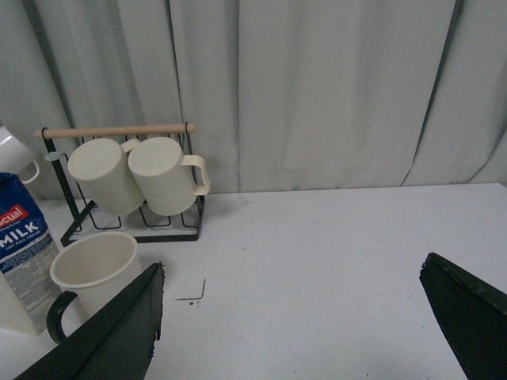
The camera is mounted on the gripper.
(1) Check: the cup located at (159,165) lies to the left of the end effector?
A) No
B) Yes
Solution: B
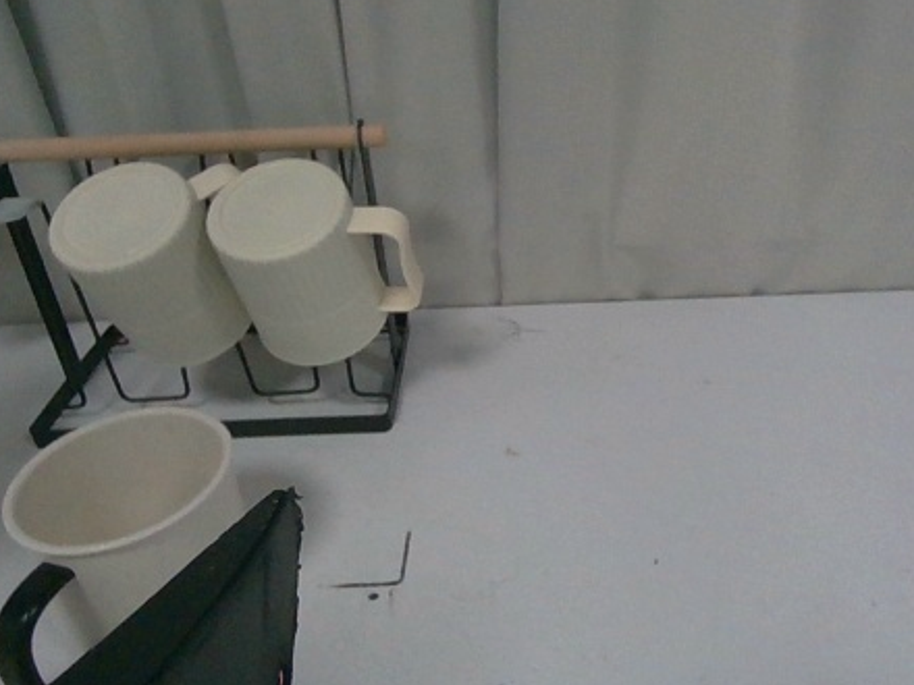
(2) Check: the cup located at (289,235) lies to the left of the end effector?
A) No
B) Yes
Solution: B
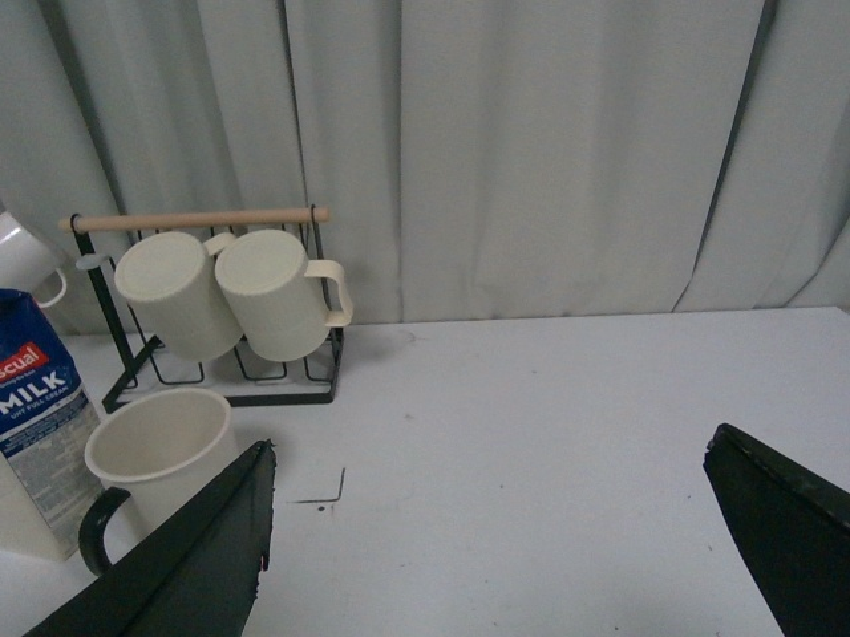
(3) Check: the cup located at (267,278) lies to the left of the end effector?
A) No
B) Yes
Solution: B
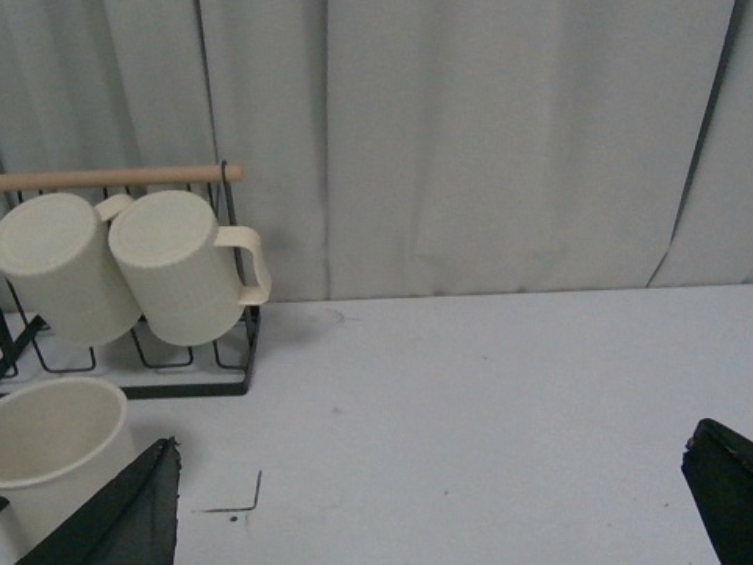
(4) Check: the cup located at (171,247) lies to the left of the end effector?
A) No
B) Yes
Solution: B
